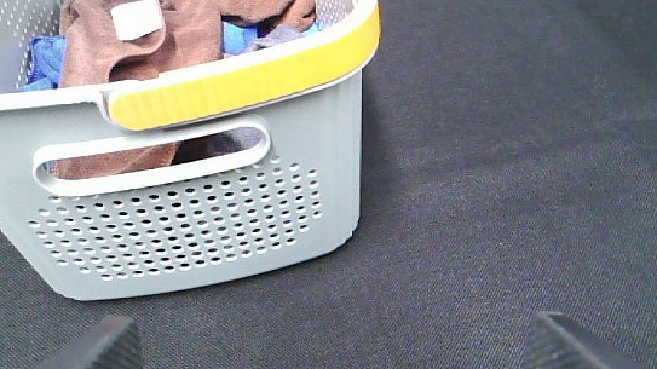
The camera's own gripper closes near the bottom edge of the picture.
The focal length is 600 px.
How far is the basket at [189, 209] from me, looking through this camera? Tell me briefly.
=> Around 14.0 inches.
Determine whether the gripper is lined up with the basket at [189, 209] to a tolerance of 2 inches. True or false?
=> false
